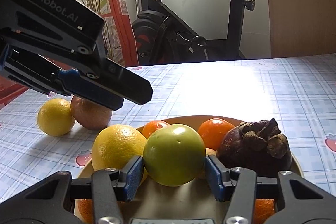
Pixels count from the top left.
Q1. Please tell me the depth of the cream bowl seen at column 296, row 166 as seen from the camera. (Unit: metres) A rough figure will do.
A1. 0.14 metres

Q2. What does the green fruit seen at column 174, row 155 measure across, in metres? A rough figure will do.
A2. 0.04 metres

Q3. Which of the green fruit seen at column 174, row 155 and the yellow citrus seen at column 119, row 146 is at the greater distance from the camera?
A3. The yellow citrus

